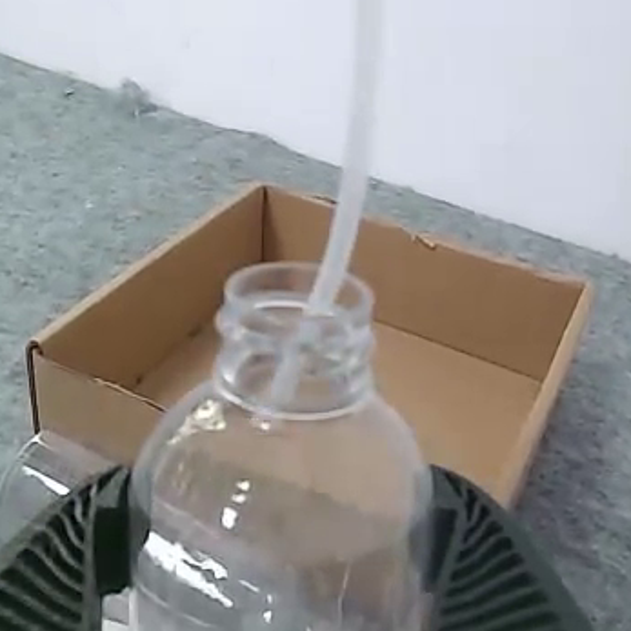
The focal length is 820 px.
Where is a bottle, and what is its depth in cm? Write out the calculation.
Pixel: (280, 500)
Endpoints: (131, 509), (428, 509)
Size in the image = 428 - 131 = 297 px
True size: about 4.2 cm
Depth = focal length * true size / size in the image = 820 * 4.2 / 297 = 11.6 cm
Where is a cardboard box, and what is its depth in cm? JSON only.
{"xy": [479, 331], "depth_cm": 35.4}
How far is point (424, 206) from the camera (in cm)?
48.6
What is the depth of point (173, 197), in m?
0.465
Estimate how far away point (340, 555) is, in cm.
11.2
